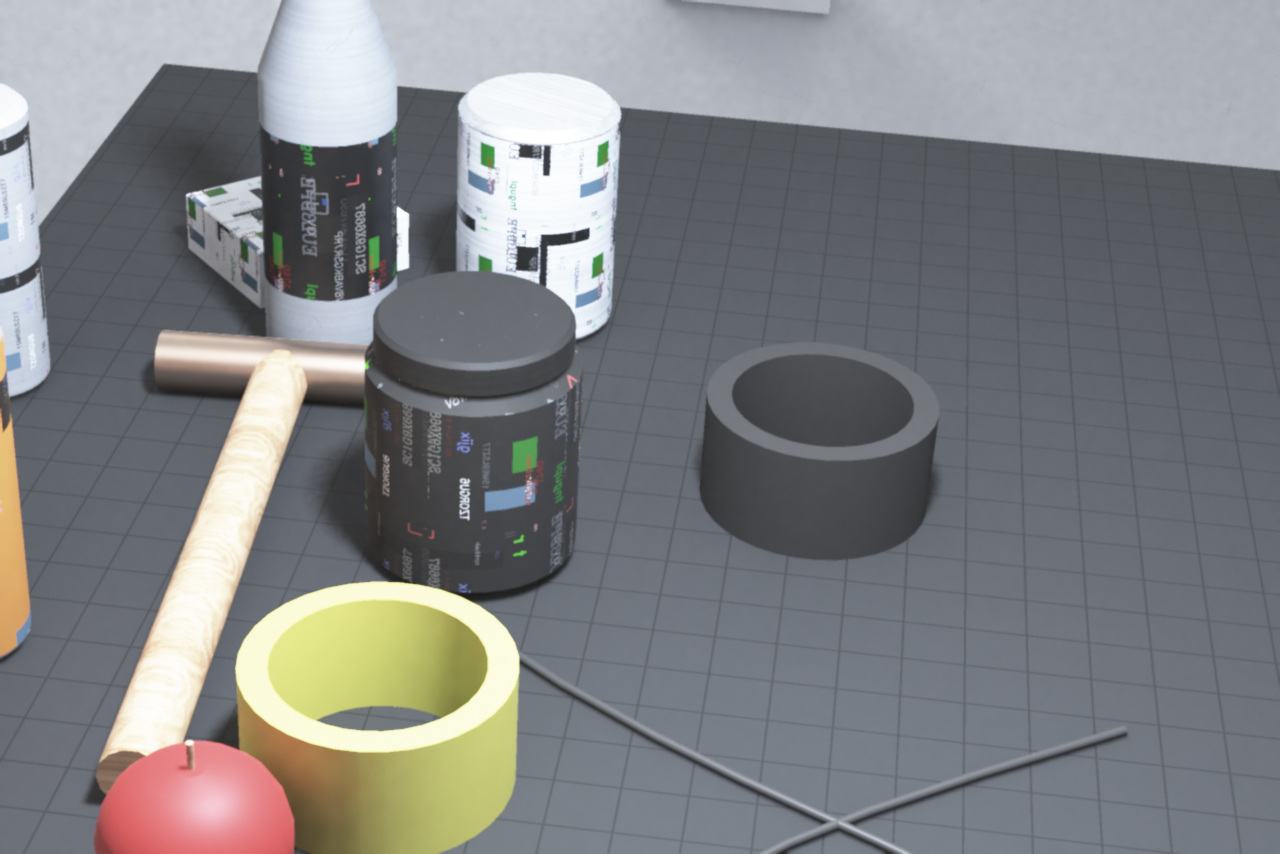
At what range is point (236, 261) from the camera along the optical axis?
114.5 cm

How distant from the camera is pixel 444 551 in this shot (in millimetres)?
929

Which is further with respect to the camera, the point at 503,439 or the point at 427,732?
the point at 503,439

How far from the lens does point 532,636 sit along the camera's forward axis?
0.926 m

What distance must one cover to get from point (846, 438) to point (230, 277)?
317mm

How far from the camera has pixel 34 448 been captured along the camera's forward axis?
40.29 inches

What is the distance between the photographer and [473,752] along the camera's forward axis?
804mm

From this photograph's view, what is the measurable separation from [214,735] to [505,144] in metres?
0.324

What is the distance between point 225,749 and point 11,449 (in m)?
0.162

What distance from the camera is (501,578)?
93.7 cm

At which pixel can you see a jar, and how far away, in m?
(472, 432), 0.900 m

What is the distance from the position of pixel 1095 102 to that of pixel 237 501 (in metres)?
2.759

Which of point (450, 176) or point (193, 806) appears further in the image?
point (450, 176)

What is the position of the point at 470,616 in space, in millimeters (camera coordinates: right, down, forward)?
(-60, 67, 853)

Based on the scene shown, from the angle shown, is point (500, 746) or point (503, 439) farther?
point (503, 439)

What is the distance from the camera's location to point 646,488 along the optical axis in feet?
3.348

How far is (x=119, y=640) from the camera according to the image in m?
0.910

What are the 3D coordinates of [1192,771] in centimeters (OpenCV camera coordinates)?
(20.2, 12.6, 87.5)
